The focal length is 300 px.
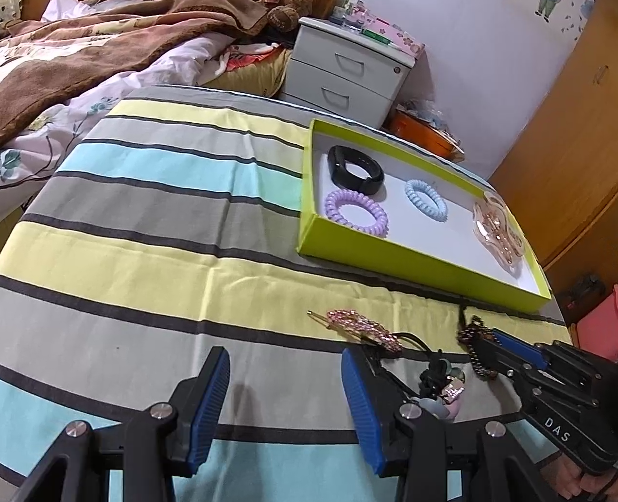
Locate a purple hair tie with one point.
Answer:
(357, 212)

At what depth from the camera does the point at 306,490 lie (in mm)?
106

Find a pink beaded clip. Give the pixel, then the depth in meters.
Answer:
(362, 326), 0.174 meters

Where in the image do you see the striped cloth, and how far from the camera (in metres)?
[133,253], 0.154 metres

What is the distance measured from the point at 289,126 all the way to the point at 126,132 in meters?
0.17

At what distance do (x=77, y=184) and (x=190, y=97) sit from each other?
0.19 m

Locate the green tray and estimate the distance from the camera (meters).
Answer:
[415, 269], 0.202 meters

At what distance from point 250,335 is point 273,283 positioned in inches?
1.44

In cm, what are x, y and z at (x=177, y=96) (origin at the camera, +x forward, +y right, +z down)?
(29.5, -15.0, -18.7)

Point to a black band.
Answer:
[354,169]

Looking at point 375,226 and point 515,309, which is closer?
point 375,226

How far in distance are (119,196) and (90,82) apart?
16.35 inches

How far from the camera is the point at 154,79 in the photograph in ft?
1.44

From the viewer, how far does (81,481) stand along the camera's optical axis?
1.48 inches

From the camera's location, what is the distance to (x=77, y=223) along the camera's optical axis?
0.496 ft

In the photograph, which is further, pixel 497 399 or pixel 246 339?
pixel 497 399

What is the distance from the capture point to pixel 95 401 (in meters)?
0.10

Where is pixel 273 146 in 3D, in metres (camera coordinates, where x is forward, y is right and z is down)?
(0.272, -0.032, -0.100)

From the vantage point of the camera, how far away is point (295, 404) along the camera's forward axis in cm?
13.4

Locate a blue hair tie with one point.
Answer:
[426,200]

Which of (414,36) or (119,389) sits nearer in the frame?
(119,389)

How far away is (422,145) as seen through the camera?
3.799ft

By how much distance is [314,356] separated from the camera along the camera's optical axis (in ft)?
0.51
